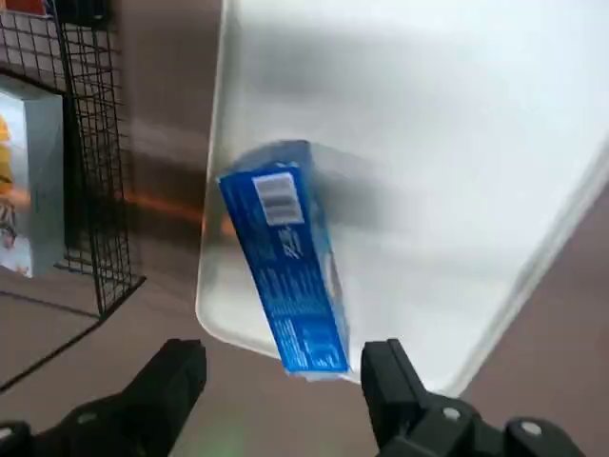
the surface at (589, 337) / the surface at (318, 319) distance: 23.4 centimeters
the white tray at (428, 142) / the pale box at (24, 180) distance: 30.3 centimeters
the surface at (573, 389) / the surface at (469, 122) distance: 27.3 centimeters
